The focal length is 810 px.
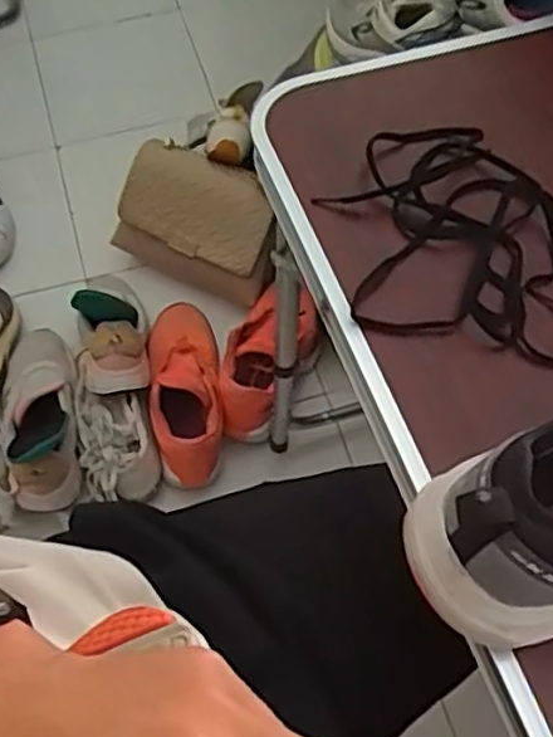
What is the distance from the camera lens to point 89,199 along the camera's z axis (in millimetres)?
1294

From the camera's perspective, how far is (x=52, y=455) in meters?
0.95

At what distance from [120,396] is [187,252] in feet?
0.83

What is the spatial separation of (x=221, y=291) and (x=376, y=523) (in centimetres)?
68.6

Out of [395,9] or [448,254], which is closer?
[448,254]

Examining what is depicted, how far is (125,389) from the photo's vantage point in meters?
1.04

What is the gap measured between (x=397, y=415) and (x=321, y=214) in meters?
0.15

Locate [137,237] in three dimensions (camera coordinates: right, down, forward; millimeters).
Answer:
(-207, -196, 1196)

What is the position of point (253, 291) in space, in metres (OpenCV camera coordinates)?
(-0.034, -0.112, 1.168)

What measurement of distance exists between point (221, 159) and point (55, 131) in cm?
40.9

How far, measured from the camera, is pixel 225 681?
10.62 inches

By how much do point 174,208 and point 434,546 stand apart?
0.85 metres

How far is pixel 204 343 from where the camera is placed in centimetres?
113.1

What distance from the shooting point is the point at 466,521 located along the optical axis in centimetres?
36.1

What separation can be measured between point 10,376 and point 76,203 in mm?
380

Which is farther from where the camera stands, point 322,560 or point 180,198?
point 180,198

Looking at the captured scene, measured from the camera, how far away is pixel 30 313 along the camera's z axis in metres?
1.22

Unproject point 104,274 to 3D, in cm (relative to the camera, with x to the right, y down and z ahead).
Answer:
(-26.7, -14.6, 124.6)

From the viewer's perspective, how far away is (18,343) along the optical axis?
42.27 inches

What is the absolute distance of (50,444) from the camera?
90.1 centimetres

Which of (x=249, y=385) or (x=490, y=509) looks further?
(x=249, y=385)

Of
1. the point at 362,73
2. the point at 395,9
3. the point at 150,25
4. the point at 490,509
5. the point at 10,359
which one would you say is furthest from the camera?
the point at 150,25

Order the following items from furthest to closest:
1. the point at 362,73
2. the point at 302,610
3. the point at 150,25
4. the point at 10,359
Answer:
the point at 150,25, the point at 10,359, the point at 362,73, the point at 302,610
